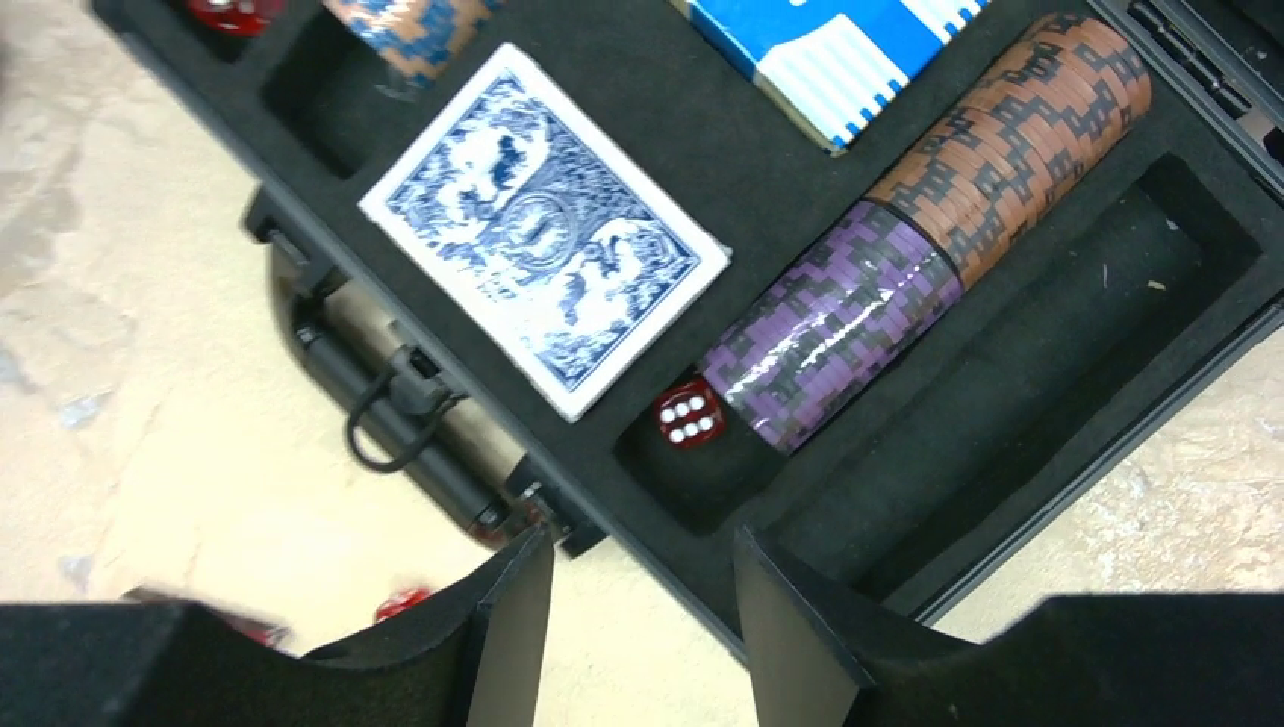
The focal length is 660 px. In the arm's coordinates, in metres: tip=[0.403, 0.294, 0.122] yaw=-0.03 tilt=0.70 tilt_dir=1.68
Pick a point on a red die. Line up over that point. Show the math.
Red die: pixel (688, 412)
Where the gripper would land: (667, 472)
Gap right in the image ≈ 0.007 m
Gap up in the image ≈ 0.021 m
Image right, in the arm's axes = (cos(yaw), sin(yaw)) = (cos(-0.03), sin(-0.03)) = (1.000, -0.030)
Image up, in the arm's axes = (-sin(yaw), cos(yaw)) = (0.030, 1.000)
Move = gap right × image right + gap up × image up = 0.007 × (1.000, -0.030) + 0.021 × (0.030, 1.000) = (0.008, 0.021) m
Goal = tip + move = (0.403, 0.294) + (0.008, 0.021) = (0.411, 0.315) m
Distance to move = √(0.008² + 0.021²) = 0.022 m
Lined up before moving (within 0.02 m)? 0.022 ≥ 0.02, so no
